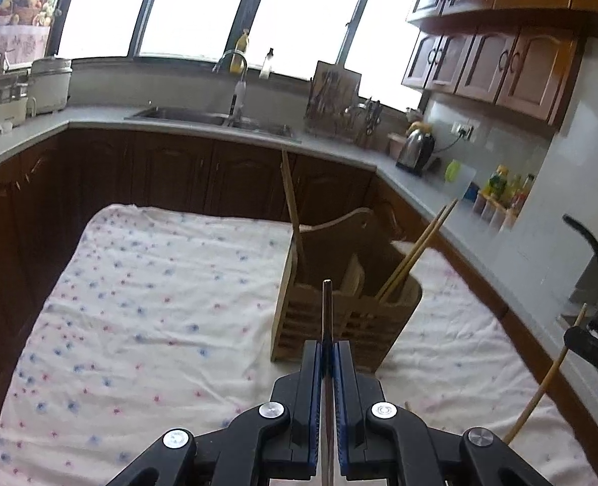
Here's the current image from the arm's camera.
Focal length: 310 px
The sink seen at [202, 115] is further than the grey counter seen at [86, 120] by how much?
48.0 cm
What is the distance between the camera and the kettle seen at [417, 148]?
136.1 cm
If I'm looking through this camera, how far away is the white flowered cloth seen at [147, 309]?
36.1 cm
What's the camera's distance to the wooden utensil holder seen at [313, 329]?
32.6 cm
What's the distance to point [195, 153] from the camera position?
118.2 cm
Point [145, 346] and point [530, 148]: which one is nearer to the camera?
Point [145, 346]
